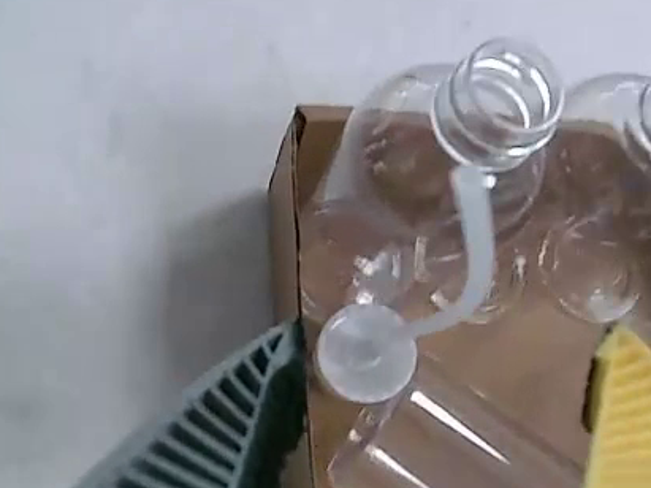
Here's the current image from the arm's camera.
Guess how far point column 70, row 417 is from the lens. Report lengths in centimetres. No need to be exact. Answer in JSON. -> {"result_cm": 19}
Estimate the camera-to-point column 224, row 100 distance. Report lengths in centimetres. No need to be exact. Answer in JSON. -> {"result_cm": 24}
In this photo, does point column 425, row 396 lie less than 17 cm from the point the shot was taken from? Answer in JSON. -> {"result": false}
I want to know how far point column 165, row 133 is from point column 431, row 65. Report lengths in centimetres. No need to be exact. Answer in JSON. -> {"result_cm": 10}
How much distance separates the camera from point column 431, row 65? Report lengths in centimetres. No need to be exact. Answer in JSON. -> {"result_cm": 27}
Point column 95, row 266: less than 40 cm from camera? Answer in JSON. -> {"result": true}
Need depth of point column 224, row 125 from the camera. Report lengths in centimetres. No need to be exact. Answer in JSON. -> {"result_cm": 24}
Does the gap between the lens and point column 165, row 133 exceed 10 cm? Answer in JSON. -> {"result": true}
